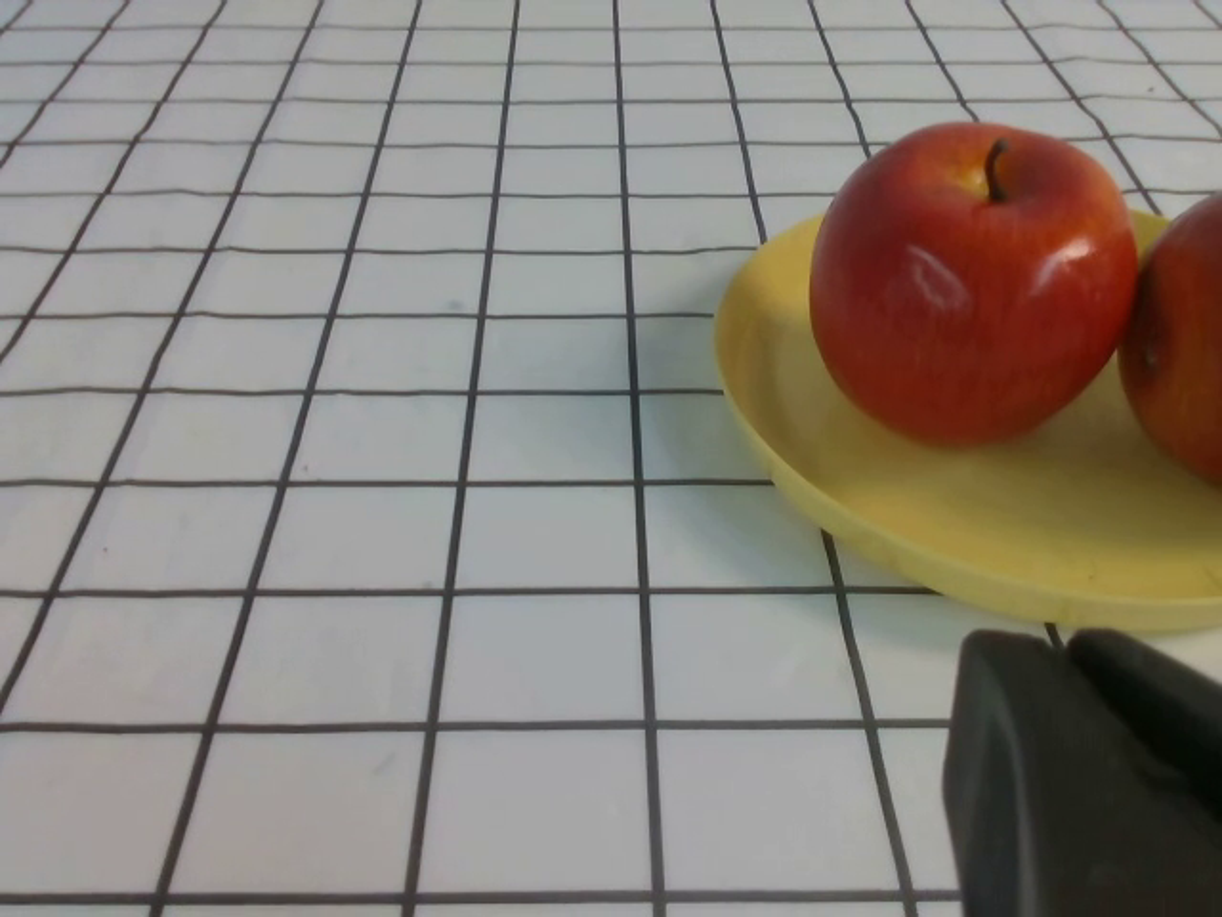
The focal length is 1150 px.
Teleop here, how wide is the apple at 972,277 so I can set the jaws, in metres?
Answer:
The physical width of the apple at 972,277 comes out to 0.075 metres.
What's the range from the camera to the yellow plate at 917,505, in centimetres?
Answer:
The estimated depth of the yellow plate at 917,505 from the camera is 30.0 centimetres.
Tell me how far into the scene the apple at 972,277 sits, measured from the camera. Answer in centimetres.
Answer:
From the viewpoint of this photo, the apple at 972,277 is 26.6 centimetres away.
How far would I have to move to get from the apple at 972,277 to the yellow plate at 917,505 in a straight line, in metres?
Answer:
As the crow flies, the apple at 972,277 to the yellow plate at 917,505 is 0.063 metres.
